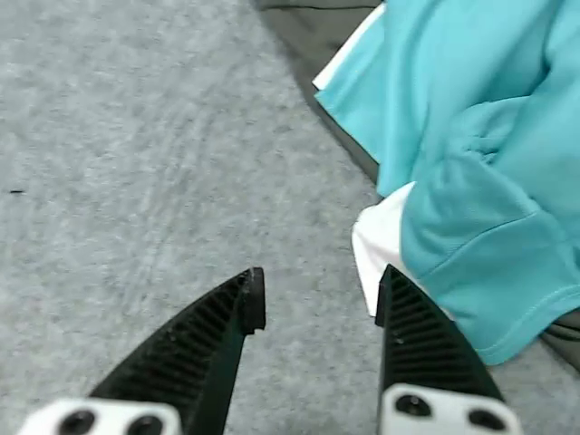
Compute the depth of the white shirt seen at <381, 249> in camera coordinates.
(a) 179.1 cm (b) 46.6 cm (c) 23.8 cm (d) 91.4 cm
c

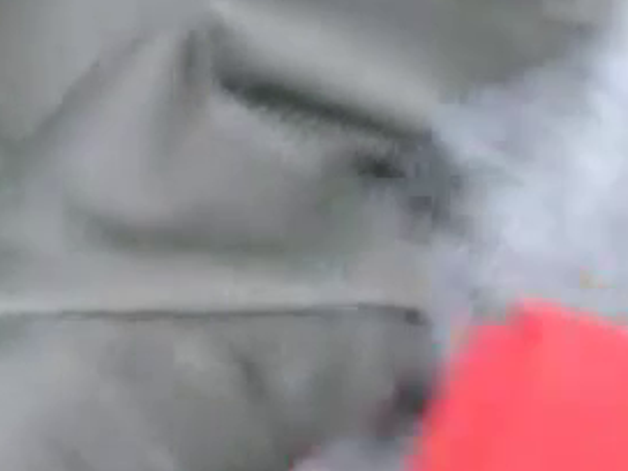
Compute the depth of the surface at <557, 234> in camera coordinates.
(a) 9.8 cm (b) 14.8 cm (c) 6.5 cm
b

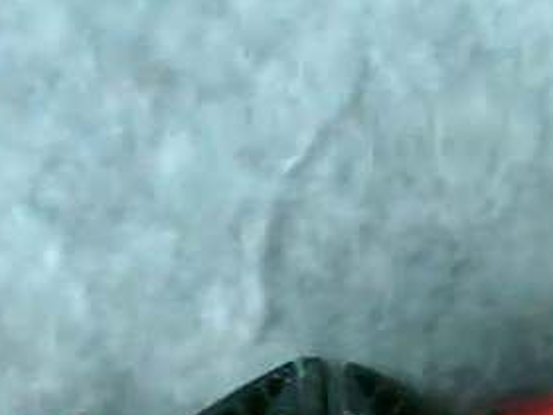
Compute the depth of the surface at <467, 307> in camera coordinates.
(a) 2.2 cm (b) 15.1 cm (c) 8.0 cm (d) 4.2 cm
b

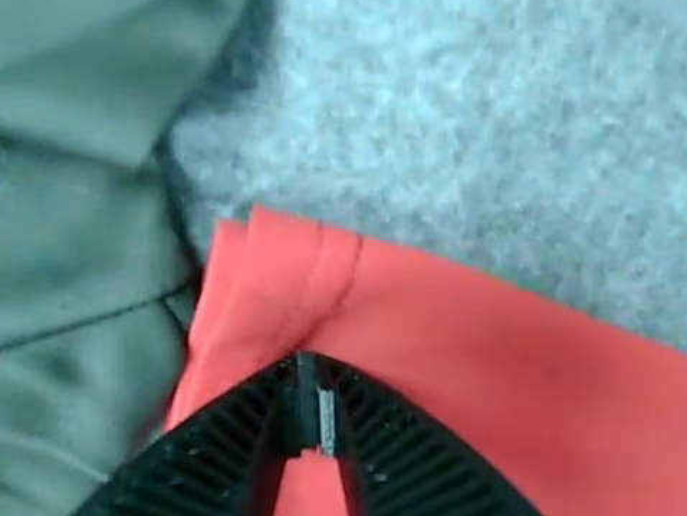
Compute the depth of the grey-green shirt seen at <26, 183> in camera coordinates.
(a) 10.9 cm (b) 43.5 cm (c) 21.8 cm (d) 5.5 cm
a

